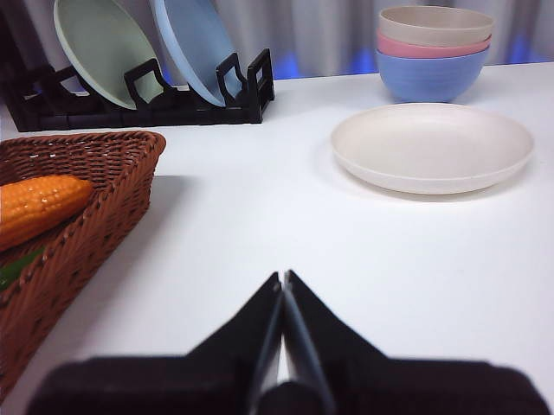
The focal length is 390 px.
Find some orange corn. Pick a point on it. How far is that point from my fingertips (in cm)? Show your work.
Where the fingertips would meet: at (287, 299), depth ≈ 12.3 cm
Orange corn: at (35, 205), depth ≈ 31.7 cm
Ahead = object depth − fingertip depth = 31.7 − 12.3 = 19.4 cm
Right of the fingertips ≈ -20.1 cm
Down from the fingertips ≈ -3.0 cm
Distance = √(ahead² + right² + down²) = √(19.4² + (-20.1)² + (-3.0)²) = 28.1 cm
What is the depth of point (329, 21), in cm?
69.1
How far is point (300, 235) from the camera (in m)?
0.330
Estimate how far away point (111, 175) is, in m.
0.395
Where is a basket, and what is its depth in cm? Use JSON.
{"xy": [118, 162], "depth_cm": 39.0}
